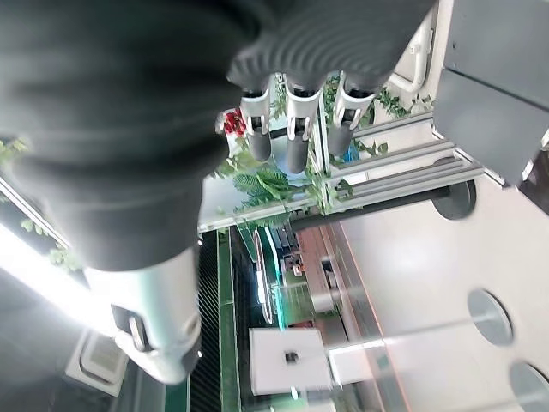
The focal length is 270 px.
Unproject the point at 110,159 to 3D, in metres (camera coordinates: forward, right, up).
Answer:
(0.050, -0.028, 0.011)

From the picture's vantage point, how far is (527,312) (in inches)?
43.93

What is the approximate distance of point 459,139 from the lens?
1.939ft

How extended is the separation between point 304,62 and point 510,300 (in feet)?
5.287

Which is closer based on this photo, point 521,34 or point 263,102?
point 263,102

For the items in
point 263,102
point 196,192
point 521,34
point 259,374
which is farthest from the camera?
point 259,374

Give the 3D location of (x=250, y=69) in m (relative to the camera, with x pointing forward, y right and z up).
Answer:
(0.078, -0.003, 0.043)

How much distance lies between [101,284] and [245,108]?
10.9 centimetres

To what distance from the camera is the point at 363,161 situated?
1012 millimetres

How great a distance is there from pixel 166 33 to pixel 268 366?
138.6cm

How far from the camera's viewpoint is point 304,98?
0.126 metres

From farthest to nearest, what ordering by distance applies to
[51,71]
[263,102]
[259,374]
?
[259,374] > [263,102] > [51,71]

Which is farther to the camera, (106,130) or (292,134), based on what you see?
(292,134)

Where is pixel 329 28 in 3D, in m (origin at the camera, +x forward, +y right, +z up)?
(0.065, 0.016, 0.045)

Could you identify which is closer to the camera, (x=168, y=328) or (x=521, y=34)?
(x=168, y=328)

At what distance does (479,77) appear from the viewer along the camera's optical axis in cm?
49.6

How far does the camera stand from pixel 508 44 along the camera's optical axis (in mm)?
420

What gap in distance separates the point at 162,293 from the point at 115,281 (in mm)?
11

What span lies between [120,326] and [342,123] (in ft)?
0.441

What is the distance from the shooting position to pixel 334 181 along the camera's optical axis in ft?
3.350

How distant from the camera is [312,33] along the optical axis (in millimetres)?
66

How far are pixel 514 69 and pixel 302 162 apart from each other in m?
0.486

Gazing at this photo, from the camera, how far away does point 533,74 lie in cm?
39.7
